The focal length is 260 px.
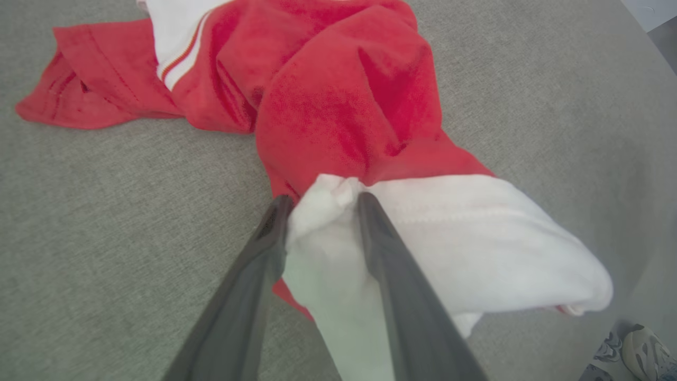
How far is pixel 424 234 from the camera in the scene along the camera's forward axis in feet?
0.308

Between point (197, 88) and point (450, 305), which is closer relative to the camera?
point (450, 305)

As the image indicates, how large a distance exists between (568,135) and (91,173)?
13.46 inches

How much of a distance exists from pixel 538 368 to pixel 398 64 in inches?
8.51

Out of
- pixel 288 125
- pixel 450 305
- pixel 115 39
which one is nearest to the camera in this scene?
pixel 450 305

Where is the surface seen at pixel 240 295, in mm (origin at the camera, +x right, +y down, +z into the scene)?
(-25, 29, 67)

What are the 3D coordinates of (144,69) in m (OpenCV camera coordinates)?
(-0.106, -0.063, 0.138)

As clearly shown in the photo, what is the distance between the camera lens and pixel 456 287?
8.5 centimetres

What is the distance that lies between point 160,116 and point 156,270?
8.5 centimetres

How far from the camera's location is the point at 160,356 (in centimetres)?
11.8

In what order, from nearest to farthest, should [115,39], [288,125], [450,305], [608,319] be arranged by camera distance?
[450,305], [288,125], [115,39], [608,319]

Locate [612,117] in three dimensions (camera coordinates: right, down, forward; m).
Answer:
(0.271, -0.064, 0.238)

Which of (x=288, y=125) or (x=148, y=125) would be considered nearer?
(x=288, y=125)

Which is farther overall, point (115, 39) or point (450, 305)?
point (115, 39)

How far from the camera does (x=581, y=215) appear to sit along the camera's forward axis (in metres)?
0.198

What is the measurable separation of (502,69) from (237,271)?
0.251m

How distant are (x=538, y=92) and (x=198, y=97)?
0.262m

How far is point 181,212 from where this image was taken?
136 millimetres

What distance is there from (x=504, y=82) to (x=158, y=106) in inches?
9.88

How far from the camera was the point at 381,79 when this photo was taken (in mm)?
129

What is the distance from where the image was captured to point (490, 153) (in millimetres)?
188

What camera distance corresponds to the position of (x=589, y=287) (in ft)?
0.292

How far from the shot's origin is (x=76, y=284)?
4.67 inches
